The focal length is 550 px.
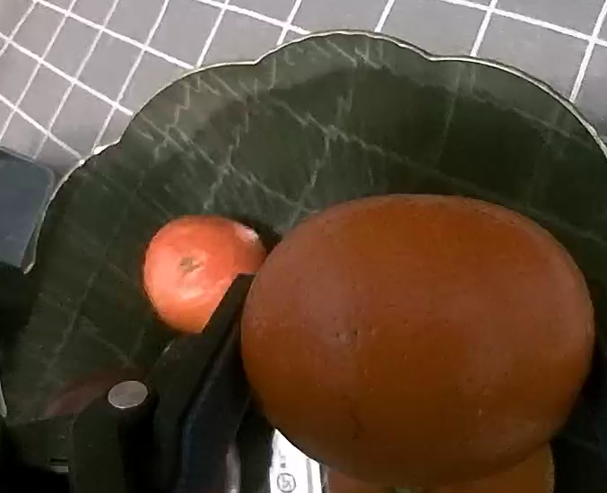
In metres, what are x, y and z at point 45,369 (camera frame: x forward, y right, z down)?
(0.209, -0.108, 0.054)

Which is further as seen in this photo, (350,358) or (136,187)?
(136,187)

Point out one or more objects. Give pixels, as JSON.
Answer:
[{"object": "dark plate", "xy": [439, 90]}]

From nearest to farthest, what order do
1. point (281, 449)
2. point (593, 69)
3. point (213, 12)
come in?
point (593, 69)
point (281, 449)
point (213, 12)

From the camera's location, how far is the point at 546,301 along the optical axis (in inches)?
3.19

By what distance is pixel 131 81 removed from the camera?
26.2 centimetres

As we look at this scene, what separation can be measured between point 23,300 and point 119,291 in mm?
83

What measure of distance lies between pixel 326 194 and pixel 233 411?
0.397ft

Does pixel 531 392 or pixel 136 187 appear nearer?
pixel 531 392

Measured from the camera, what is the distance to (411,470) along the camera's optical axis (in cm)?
8.4

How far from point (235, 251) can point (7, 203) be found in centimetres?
15.9

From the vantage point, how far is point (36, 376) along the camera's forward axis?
207 millimetres

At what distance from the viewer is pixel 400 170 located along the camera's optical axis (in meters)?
0.193

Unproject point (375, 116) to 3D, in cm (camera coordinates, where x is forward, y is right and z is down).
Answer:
(19.6, 2.6, -4.7)

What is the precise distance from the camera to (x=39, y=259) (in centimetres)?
20.6

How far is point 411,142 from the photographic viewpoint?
0.622 ft

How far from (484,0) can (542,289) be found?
0.473 ft

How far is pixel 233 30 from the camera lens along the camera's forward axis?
235 millimetres
